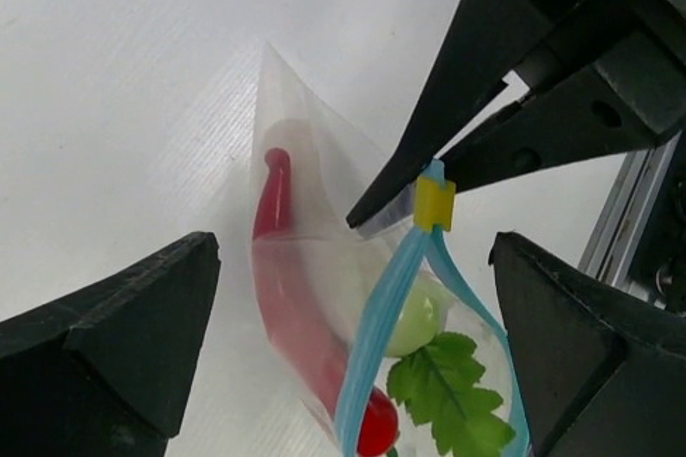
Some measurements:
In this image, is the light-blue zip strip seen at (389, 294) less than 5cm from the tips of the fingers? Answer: yes
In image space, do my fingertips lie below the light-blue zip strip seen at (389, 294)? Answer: no
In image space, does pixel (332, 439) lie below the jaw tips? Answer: yes
